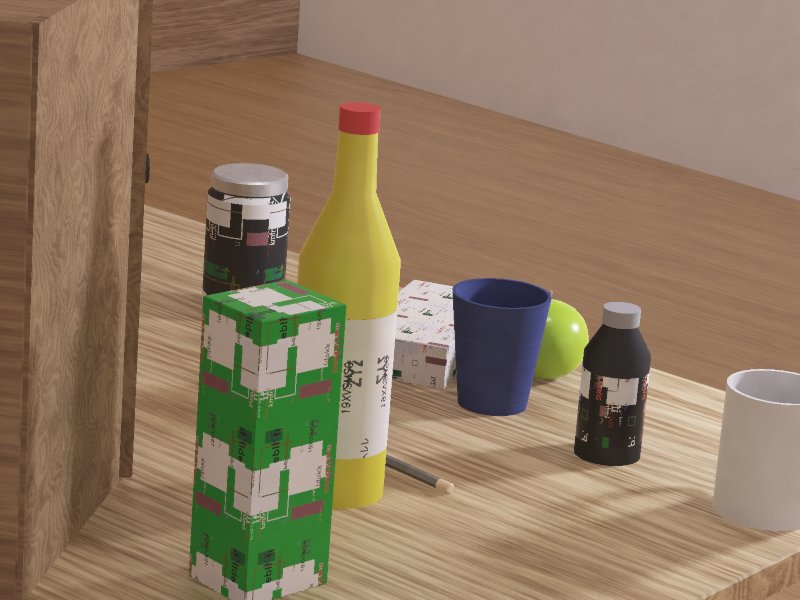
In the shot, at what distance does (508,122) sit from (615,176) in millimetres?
462

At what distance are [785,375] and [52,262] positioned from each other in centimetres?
60.9

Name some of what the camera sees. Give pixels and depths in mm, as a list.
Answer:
- box (266,440): 1698 mm
- cup (497,342): 2097 mm

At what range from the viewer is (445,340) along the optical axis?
2.185m

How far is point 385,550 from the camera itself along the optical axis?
6.038ft

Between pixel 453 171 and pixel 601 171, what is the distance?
1.069 feet

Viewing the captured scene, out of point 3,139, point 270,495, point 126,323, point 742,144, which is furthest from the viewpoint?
point 742,144

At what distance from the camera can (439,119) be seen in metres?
5.674

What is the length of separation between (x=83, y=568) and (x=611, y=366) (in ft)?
1.560

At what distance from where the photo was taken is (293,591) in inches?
69.12

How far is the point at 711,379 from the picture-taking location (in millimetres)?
4108

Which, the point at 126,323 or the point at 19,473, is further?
the point at 126,323

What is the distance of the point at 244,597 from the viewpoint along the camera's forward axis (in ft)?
5.665

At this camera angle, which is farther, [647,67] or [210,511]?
[647,67]

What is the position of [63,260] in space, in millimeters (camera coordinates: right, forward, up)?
(-226, 1707, 27)

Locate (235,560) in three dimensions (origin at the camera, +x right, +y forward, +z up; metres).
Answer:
(-0.112, 1.728, -0.177)

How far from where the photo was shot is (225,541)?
5.685 ft

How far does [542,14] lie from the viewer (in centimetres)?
564.0
